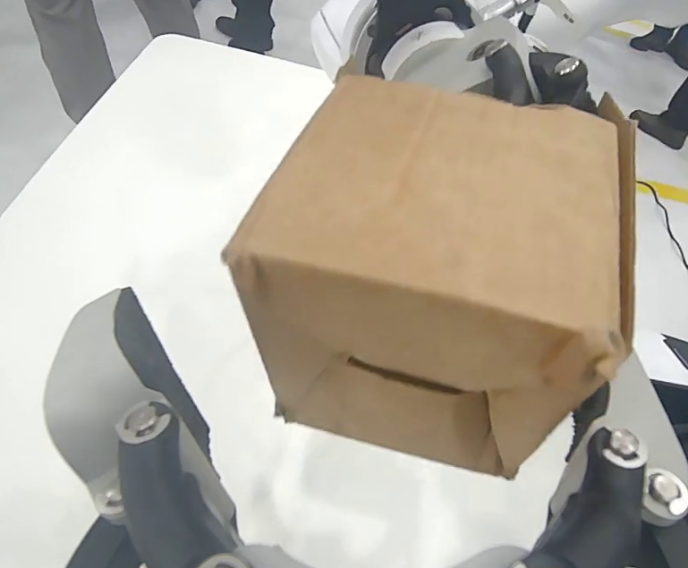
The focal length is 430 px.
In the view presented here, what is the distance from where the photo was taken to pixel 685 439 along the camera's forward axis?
2.118ft

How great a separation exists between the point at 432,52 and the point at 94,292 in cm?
36.7

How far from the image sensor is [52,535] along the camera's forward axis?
291mm

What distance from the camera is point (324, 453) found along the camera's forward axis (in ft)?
1.144

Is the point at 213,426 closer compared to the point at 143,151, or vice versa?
the point at 213,426

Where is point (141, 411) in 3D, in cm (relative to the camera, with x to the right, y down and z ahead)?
(-3.7, 2.4, 8.1)

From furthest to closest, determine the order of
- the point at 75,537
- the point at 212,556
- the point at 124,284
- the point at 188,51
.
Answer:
the point at 188,51, the point at 124,284, the point at 75,537, the point at 212,556

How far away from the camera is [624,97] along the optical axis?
214.5 cm

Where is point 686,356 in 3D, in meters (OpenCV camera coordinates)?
(0.674, 0.141, 0.762)

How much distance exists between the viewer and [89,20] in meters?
0.945

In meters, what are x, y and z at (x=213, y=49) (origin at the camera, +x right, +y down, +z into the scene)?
(-0.199, -0.359, 0.681)

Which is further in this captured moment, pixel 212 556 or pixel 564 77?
pixel 564 77

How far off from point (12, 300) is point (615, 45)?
3306 mm

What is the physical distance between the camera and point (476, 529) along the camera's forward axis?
32.6 cm

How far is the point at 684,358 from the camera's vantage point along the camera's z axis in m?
0.757

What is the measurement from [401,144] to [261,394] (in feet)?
1.026

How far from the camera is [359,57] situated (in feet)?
0.707

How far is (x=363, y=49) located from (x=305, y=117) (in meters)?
0.424

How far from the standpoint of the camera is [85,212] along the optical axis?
0.459 m

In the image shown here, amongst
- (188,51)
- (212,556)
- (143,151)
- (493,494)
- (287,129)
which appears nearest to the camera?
(212,556)

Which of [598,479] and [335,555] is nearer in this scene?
[598,479]

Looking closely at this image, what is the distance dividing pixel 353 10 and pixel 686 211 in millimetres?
1977

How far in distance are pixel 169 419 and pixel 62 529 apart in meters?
0.304
